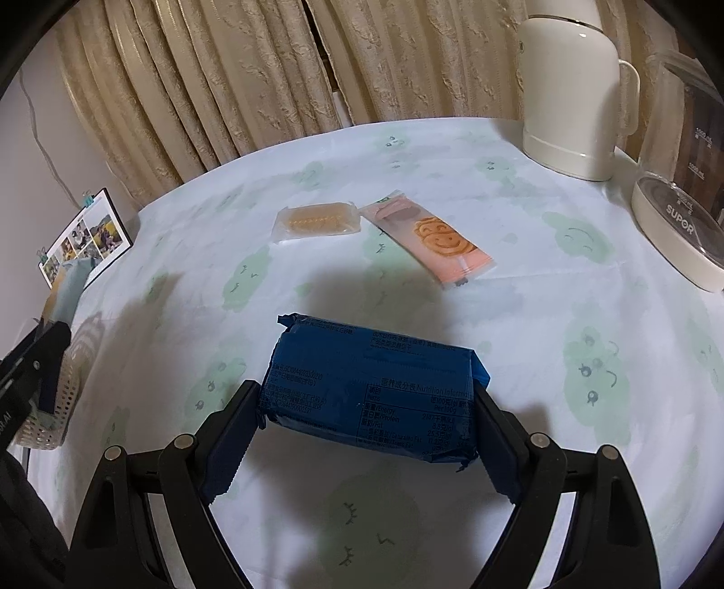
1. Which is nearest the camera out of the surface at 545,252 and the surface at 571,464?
the surface at 571,464
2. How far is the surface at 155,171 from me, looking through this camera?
about 77.6 centimeters
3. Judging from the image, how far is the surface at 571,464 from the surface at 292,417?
about 9.8 centimeters
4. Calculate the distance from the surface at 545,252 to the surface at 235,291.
about 23.7 centimeters
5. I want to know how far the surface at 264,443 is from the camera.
about 12.6 centimeters
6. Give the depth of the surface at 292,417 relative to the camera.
about 9.7 centimeters
